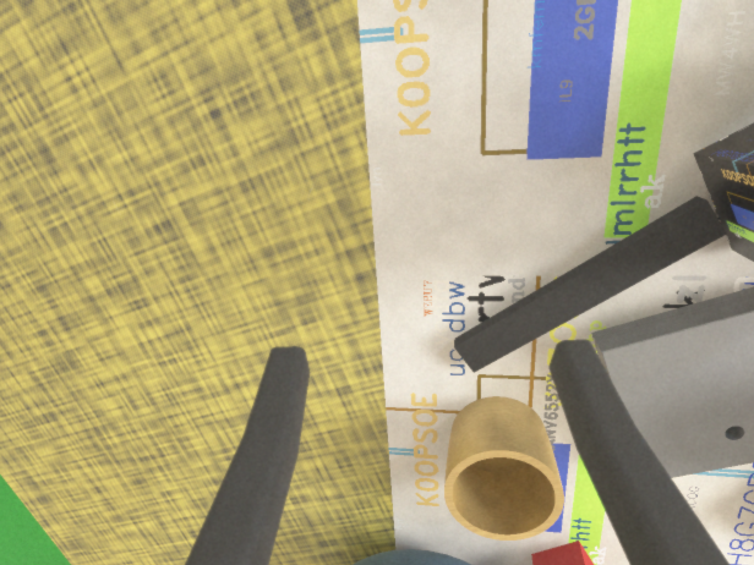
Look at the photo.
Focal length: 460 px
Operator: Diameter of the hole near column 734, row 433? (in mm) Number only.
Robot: 10
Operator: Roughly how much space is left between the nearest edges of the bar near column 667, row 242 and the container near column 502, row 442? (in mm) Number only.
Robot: 25
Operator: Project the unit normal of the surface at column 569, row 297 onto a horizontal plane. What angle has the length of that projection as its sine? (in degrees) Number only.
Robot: 0
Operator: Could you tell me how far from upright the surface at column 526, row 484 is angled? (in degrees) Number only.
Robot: 3
